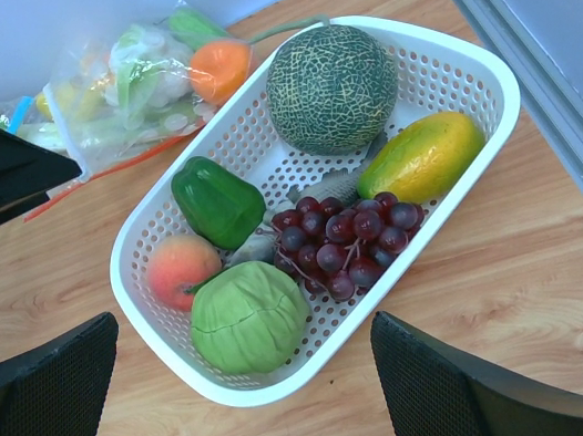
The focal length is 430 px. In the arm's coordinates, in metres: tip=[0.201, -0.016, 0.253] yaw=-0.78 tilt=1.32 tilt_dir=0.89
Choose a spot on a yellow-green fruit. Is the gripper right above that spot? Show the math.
Yellow-green fruit: pixel (428, 156)
Going straight down, the gripper lands at: (358, 401)
Gap right in the image ~ 0.086 m
Gap up in the image ~ 0.178 m
Image right, in the arm's axes = (cos(yaw), sin(yaw)) = (cos(-0.78), sin(-0.78)) = (0.711, -0.703)
Image up, in the arm's axes = (-sin(yaw), cos(yaw)) = (0.703, 0.711)
Move = gap right * image right + gap up * image up = 0.086 * (0.711, -0.703) + 0.178 * (0.703, 0.711) = (0.186, 0.066) m
Goal = tip + move = (0.201, -0.016) + (0.186, 0.066) = (0.387, 0.050) m
Distance to move = sqrt(0.186**2 + 0.066**2) = 0.197 m
Lined up (within 0.02 m)? 0.197 >= 0.02, so no
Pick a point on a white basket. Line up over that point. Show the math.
White basket: pixel (446, 73)
Going straight down, the gripper lands at: (358, 401)
Gap right in the image ~ 0.116 m
Gap up in the image ~ 0.261 m
Image right, in the arm's axes = (cos(yaw), sin(yaw)) = (cos(-0.78), sin(-0.78)) = (0.711, -0.703)
Image up, in the arm's axes = (-sin(yaw), cos(yaw)) = (0.703, 0.711)
Move = gap right * image right + gap up * image up = 0.116 * (0.711, -0.703) + 0.261 * (0.703, 0.711) = (0.266, 0.104) m
Goal = tip + move = (0.201, -0.016) + (0.266, 0.104) = (0.467, 0.088) m
Distance to move = sqrt(0.266**2 + 0.104**2) = 0.286 m
Lined up already (within 0.02 m)? 0.286 >= 0.02, so no
